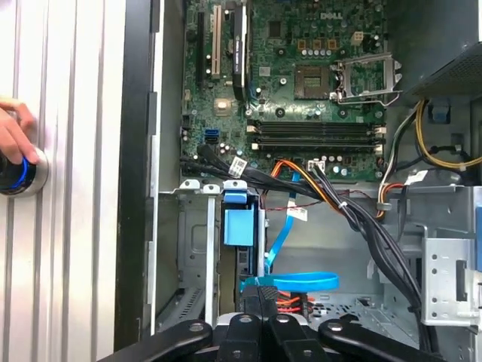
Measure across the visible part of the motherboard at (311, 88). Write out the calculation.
Physical size ≈ 23.5 cm
Opposite edges: (184, 83), (383, 91)
Size in pixels = √((383 - 184)² + (91 - 83)²) = 199 px
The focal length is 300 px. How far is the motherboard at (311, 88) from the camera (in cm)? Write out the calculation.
Depth = focal length · physical size / size in pixels = 300 · 23.5 / 199 = 35.4 cm
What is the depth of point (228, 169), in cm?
30.0
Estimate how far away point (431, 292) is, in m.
0.207
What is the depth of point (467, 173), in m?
0.344
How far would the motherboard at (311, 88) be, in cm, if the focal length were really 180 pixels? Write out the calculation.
Depth = focal length · physical size / size in pixels = 180 · 23.5 / 199 = 21.3 cm
